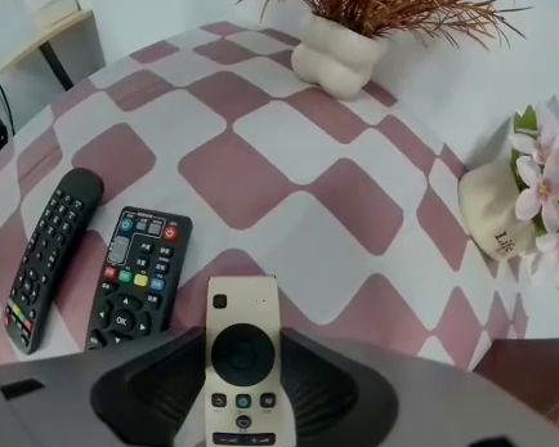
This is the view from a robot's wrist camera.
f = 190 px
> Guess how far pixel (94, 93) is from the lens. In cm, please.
15.7 cm
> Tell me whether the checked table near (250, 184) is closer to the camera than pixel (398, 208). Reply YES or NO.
YES
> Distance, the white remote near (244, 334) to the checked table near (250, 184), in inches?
4.3 in
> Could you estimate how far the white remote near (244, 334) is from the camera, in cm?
9.6 cm
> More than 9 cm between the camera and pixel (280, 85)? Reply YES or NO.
YES
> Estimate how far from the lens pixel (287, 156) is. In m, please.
0.174 m
